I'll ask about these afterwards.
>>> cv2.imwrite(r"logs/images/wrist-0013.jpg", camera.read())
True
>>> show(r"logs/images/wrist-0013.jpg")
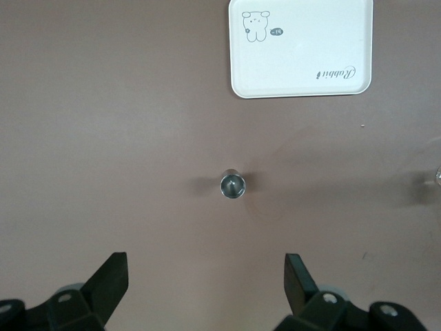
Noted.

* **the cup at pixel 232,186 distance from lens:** 0.508 metres
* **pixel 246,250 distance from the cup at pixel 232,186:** 0.212 metres
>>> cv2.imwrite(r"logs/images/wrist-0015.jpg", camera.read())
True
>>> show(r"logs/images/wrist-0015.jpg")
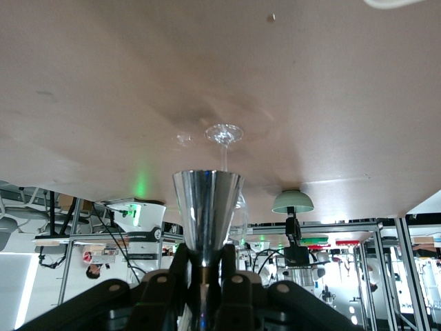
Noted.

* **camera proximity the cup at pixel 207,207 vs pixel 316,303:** pixel 316,303
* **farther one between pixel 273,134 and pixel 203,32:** pixel 273,134
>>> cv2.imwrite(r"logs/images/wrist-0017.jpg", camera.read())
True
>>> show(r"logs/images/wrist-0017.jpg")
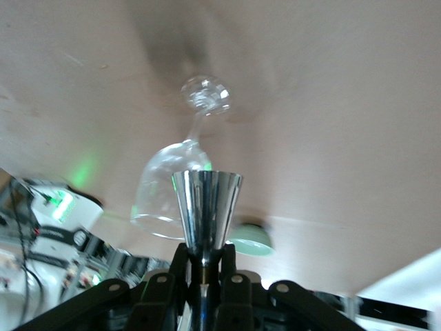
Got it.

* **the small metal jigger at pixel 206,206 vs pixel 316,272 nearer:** the small metal jigger at pixel 206,206
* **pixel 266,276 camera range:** 1.236 metres
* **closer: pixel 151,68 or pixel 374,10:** pixel 374,10
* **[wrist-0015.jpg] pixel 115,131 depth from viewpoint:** 0.472 metres
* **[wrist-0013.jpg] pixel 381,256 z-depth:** 0.645 metres
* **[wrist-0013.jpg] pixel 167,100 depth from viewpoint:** 0.595 metres
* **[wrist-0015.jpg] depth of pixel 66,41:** 0.276 metres
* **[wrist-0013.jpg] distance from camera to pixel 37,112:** 0.594 metres
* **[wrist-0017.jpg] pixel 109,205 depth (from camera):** 0.850 metres
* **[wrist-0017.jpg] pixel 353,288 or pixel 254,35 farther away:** pixel 353,288
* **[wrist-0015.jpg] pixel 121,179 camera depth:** 0.745 metres
